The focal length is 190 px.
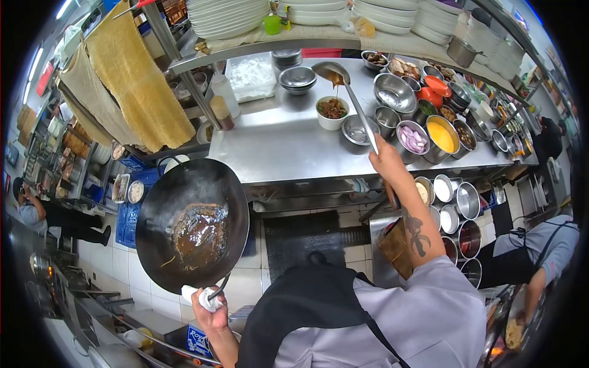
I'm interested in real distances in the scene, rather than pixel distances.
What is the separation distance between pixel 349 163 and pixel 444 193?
46.3 centimetres

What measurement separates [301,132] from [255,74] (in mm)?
457

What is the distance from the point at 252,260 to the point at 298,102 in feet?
3.699

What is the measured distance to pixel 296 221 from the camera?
1.460 metres

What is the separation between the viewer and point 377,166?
1.373ft

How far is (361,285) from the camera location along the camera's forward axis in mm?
352

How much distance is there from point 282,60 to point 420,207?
907 millimetres

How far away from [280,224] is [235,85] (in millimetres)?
1048

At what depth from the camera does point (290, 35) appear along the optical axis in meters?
0.420

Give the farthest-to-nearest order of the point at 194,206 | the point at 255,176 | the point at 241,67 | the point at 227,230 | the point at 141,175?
the point at 141,175, the point at 241,67, the point at 255,176, the point at 194,206, the point at 227,230

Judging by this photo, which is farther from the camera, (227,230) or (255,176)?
(255,176)

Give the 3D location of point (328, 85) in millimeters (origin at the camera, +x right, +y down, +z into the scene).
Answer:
(170, -482, 879)

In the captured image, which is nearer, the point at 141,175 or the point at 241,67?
the point at 241,67

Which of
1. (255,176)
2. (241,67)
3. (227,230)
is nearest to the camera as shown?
(227,230)

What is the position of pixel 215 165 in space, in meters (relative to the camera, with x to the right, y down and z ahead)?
(-0.265, -0.049, 0.590)

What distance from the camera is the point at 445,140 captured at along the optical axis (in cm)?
62.4

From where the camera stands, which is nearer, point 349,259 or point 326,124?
point 326,124

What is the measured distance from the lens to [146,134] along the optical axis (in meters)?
0.653

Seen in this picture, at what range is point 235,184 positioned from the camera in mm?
544

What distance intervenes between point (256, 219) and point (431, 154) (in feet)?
4.109

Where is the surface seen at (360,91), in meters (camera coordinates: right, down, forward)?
(0.340, -0.468, 0.880)

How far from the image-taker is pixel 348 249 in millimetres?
1330

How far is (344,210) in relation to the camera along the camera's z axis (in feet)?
4.732
